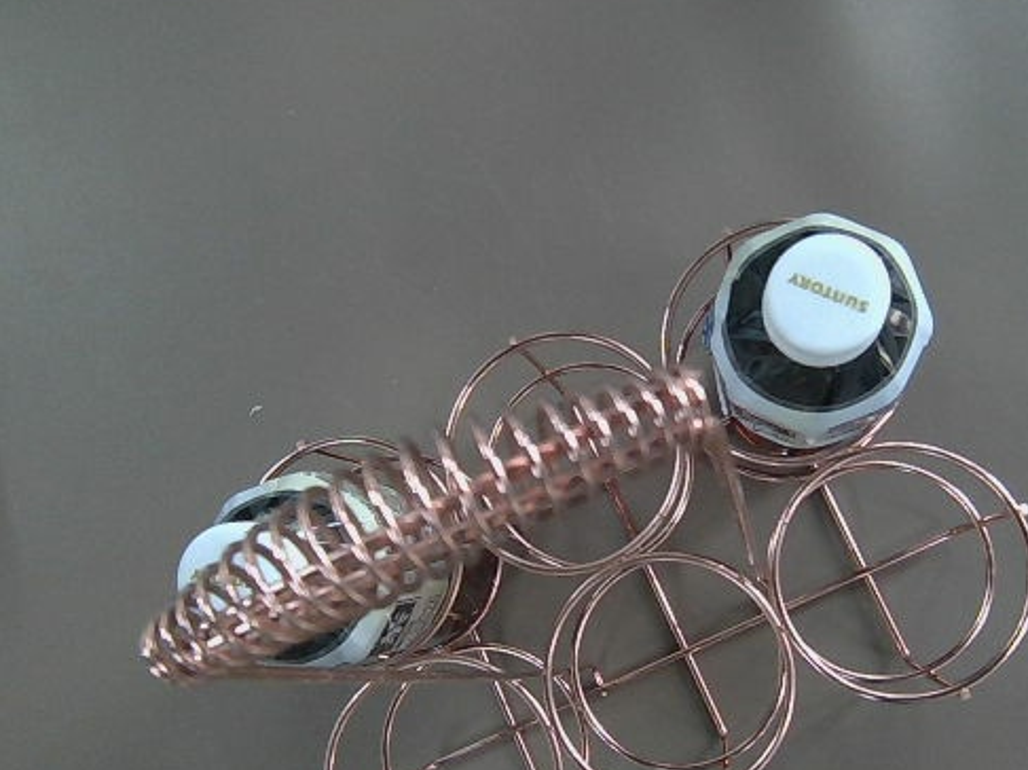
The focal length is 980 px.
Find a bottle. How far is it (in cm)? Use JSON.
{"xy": [821, 318], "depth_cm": 24.1}
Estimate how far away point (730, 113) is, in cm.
46.6
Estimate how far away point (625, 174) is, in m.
0.47
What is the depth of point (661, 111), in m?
0.47
